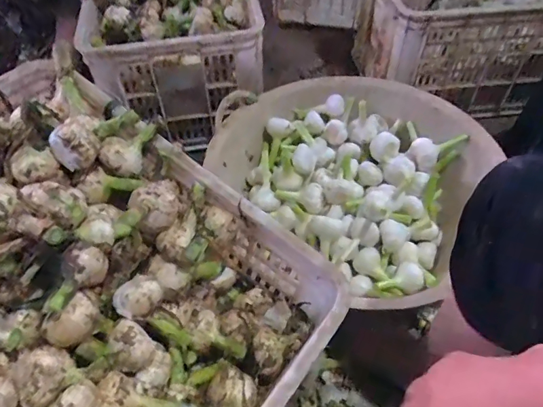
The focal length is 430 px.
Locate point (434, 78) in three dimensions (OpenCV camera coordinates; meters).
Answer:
(0.372, -0.286, 0.981)

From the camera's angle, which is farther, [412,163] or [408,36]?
[408,36]

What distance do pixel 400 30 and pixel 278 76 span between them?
571 millimetres

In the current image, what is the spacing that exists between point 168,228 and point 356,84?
1.818 ft

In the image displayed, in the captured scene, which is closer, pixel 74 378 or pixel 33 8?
pixel 74 378

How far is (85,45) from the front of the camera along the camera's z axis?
78.3 cm

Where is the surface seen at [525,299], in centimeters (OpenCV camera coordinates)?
(53.2, 20.2, 90.3)

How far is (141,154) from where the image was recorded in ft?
1.71

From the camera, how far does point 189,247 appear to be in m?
0.48

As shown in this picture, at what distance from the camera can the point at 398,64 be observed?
960 mm

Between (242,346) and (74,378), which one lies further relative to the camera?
(242,346)

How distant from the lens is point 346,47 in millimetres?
1258

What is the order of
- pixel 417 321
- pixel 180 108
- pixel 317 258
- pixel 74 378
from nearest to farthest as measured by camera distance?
pixel 74 378, pixel 317 258, pixel 417 321, pixel 180 108

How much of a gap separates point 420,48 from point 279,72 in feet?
1.79

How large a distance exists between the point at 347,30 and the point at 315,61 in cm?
13.7

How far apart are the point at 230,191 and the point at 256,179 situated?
0.996 feet

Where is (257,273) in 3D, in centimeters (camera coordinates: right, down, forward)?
(-1.9, 9.6, 59.1)

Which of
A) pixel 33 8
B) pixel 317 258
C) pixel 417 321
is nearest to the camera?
pixel 317 258

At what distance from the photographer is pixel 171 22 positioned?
83.9cm

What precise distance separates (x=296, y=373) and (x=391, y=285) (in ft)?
1.05

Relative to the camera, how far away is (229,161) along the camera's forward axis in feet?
2.67

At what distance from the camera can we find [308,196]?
0.74 metres

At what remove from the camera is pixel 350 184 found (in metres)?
0.77
